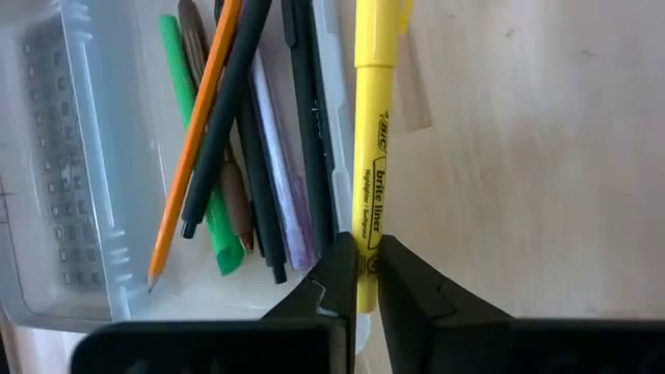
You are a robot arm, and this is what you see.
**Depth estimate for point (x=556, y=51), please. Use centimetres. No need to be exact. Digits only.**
11

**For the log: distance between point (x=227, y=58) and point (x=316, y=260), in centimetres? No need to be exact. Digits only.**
10

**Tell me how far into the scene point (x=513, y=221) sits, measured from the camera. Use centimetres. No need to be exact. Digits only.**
12

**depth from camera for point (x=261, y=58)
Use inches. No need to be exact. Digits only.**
6

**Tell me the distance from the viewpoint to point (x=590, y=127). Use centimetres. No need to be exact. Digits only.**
11

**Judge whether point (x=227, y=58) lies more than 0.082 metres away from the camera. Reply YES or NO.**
YES.

